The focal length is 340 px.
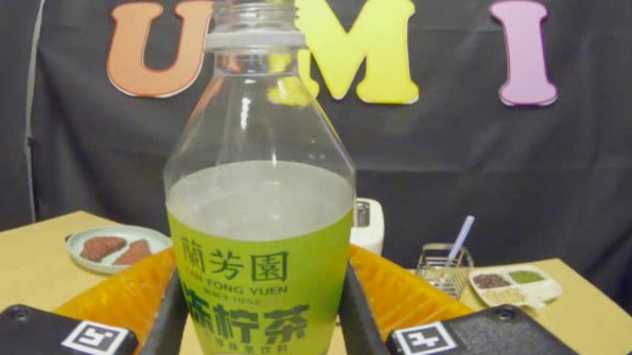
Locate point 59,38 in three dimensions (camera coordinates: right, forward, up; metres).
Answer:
(-0.730, 0.692, 0.420)

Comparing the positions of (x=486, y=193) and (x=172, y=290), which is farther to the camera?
(x=486, y=193)

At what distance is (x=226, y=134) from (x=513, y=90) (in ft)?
2.49

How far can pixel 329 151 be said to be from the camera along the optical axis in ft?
0.34

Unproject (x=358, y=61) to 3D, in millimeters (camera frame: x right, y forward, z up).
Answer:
(97, 689, 278)

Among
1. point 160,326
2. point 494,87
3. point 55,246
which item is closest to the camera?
point 160,326

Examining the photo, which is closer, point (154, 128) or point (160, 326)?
point (160, 326)

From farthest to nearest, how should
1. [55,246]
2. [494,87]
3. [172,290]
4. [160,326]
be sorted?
[494,87], [55,246], [172,290], [160,326]

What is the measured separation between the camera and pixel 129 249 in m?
0.56

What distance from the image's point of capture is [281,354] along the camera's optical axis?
112mm

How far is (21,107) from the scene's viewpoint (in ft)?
2.28

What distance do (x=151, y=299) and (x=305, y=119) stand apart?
86 mm

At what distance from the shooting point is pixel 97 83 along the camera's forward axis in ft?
2.33

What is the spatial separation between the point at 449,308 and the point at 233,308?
0.224 feet

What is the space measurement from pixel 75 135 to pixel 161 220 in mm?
352

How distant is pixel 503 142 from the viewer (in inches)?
26.55

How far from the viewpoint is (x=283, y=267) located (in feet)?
0.31

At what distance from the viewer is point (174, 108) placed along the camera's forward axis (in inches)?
28.50

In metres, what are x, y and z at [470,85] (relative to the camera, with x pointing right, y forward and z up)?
(0.345, 0.669, 0.210)

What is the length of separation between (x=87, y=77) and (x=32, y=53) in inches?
10.55

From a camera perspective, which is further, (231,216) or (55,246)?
(55,246)

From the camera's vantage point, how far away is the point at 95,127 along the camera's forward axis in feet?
2.38

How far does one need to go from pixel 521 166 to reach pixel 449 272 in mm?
371
